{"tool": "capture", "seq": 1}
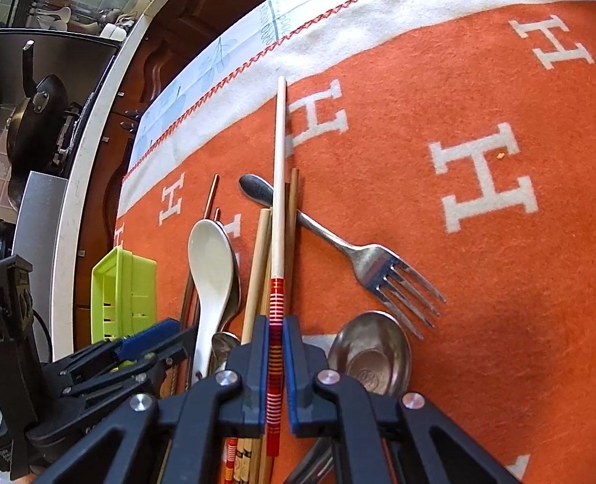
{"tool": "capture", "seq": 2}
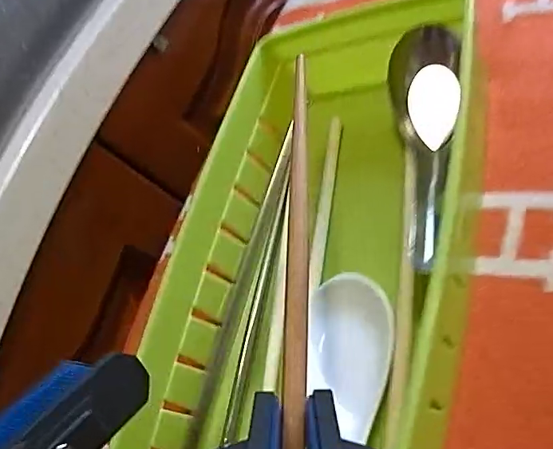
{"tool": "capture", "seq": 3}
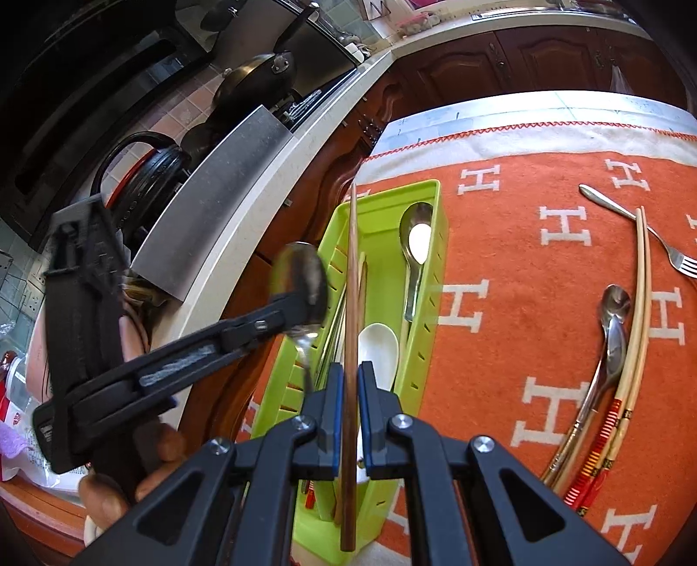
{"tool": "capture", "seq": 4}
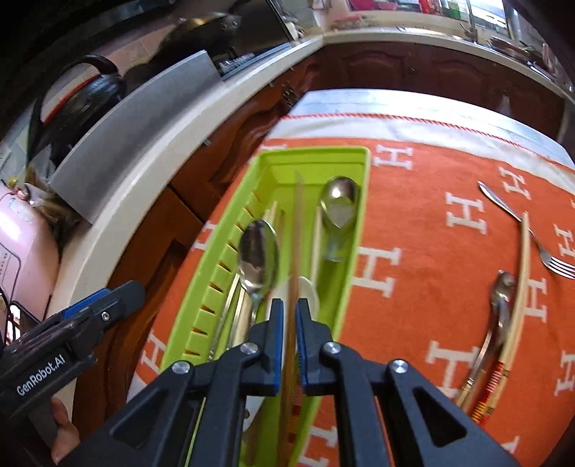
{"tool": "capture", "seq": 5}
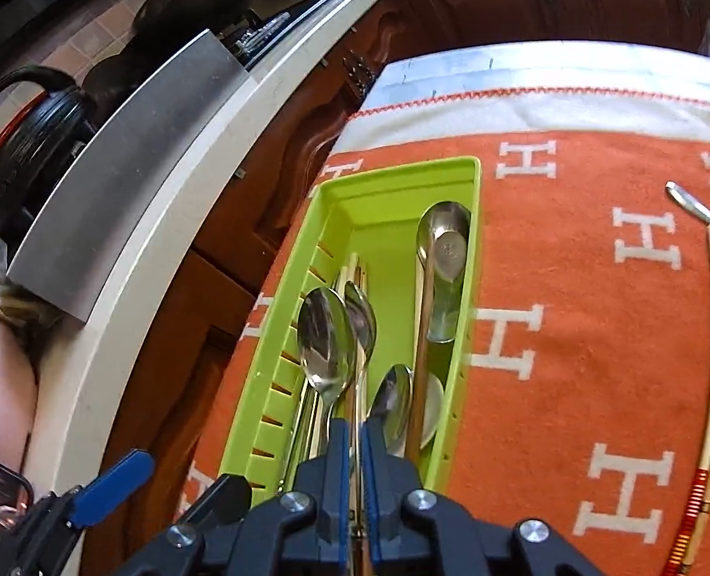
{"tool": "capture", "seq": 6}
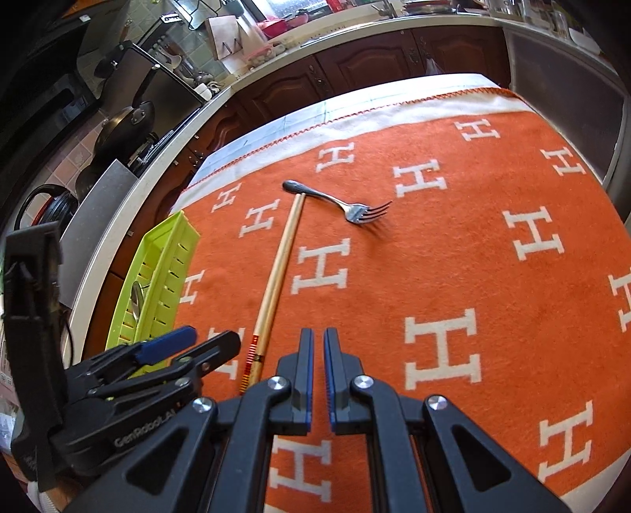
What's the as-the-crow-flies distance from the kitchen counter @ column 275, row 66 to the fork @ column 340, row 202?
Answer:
827 mm
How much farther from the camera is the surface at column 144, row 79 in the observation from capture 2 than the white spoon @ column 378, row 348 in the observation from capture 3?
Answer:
140 mm
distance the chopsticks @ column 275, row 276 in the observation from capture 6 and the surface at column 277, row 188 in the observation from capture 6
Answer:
132 mm
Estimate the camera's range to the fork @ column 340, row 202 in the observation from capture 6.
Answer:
214 mm
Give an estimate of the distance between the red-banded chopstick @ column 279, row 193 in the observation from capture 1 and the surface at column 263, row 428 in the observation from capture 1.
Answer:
115 mm
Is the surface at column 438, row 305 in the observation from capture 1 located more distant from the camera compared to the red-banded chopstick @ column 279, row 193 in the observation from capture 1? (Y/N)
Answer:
N
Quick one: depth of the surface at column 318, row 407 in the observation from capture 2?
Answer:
108 mm
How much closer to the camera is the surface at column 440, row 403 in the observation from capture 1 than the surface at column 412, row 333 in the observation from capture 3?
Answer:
59 mm
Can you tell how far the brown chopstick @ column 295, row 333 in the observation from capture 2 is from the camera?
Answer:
130 mm
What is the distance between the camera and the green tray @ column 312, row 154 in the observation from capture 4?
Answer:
206 mm
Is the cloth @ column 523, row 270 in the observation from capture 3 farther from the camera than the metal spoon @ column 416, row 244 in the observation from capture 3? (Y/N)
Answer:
N
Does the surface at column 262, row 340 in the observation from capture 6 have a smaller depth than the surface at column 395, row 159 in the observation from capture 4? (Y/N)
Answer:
Y
